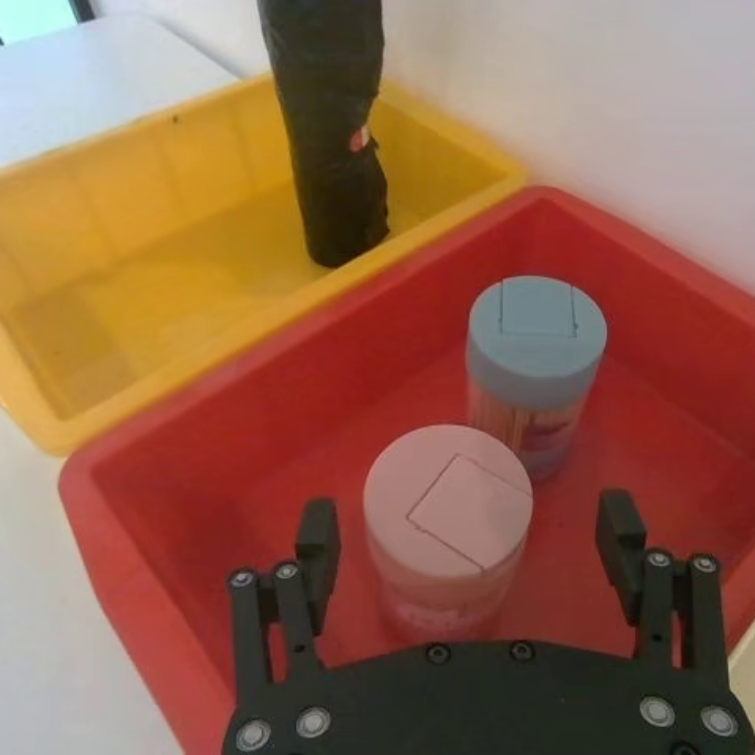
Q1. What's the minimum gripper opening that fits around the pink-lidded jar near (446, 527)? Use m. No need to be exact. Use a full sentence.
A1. From the image, the width of the pink-lidded jar near (446, 527) is estimated at 0.05 m.

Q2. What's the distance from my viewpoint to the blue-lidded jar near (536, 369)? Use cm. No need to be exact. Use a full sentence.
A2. The distance from the camera to the blue-lidded jar near (536, 369) is 21 cm.

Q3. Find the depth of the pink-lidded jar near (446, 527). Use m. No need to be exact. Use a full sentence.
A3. Seen from the camera, the pink-lidded jar near (446, 527) lies at a depth of 0.17 m.

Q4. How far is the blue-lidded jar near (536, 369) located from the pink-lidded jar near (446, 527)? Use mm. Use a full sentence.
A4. Measured point to point, the blue-lidded jar near (536, 369) and the pink-lidded jar near (446, 527) are 65 mm apart.

